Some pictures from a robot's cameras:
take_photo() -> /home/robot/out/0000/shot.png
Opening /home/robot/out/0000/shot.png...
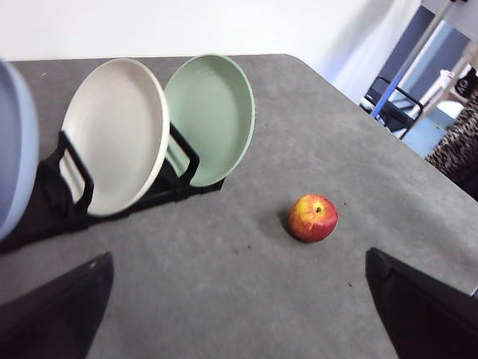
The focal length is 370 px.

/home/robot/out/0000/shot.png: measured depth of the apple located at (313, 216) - 56.4 cm
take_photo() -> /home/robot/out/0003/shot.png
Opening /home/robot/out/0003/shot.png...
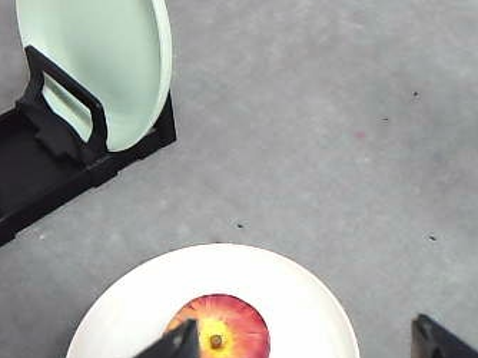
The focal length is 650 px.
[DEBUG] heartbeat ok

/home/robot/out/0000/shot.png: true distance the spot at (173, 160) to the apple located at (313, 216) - 23.9 cm
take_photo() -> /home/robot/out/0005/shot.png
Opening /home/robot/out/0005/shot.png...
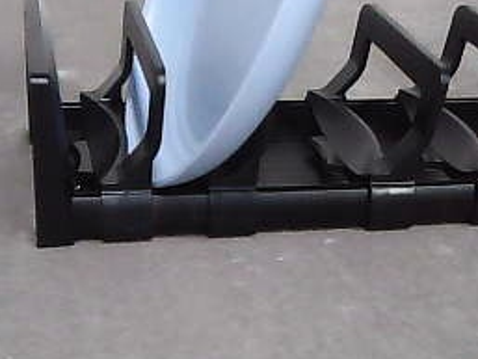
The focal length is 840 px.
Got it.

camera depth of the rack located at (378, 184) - 41.2 cm
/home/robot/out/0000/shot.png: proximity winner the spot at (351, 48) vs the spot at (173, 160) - The spot at (173, 160)
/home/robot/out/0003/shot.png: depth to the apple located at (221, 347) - 43.9 cm
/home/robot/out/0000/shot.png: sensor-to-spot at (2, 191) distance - 40.6 cm
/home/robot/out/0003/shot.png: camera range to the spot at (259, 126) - 63.4 cm
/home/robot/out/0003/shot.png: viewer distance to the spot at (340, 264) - 52.8 cm
